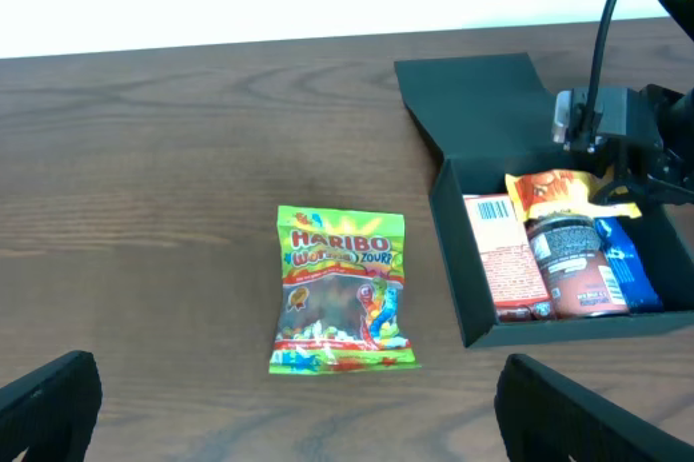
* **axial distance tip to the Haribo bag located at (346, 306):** 10.8in
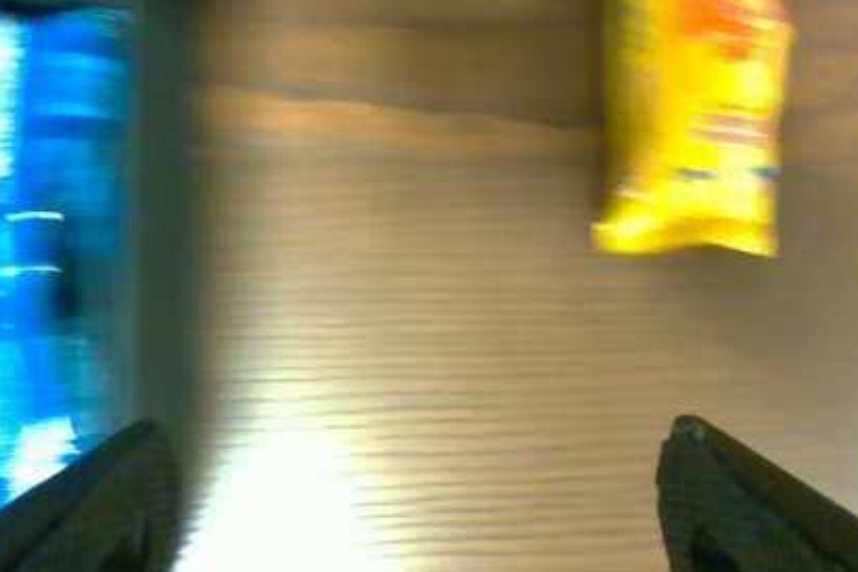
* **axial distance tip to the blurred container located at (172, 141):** 5.9in
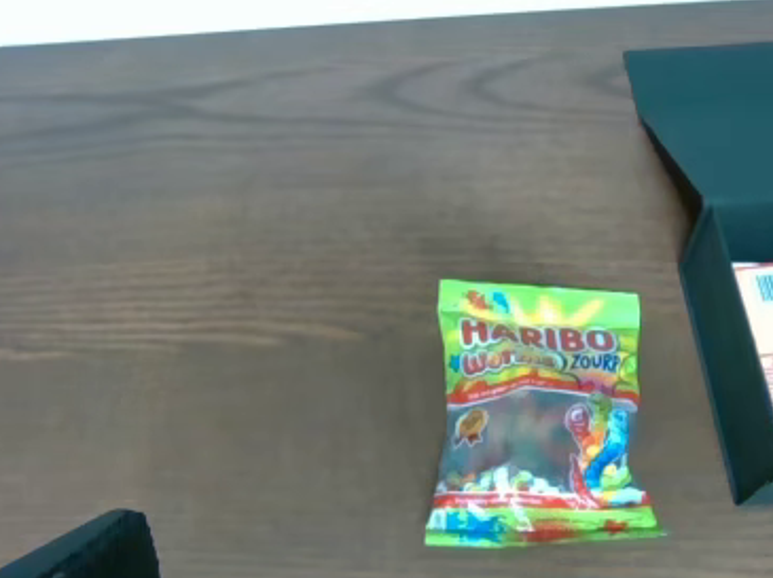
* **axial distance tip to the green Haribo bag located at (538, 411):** 11.4in
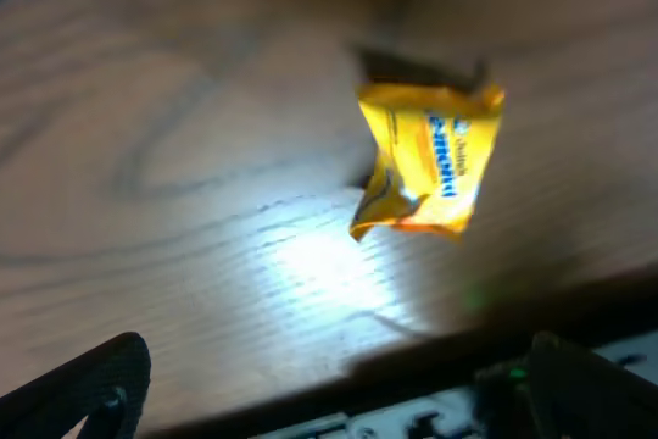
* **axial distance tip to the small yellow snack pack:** 3.2in
